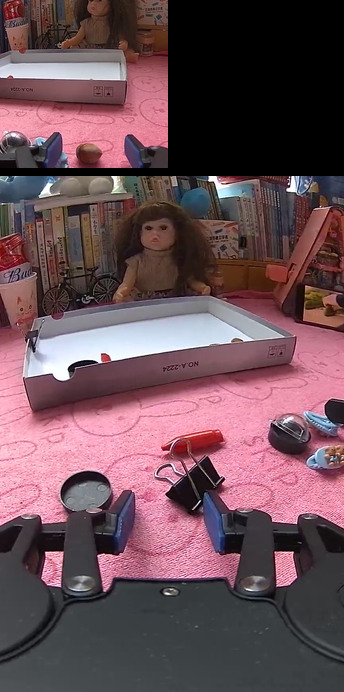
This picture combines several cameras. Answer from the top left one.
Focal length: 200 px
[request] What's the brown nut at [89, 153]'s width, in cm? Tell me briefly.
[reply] Around 2.3 centimeters across.
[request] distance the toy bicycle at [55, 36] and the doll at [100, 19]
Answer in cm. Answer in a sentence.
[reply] It comes to 19.4 centimeters.
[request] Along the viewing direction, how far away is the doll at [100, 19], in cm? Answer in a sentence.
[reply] It's 52.2 centimeters away.
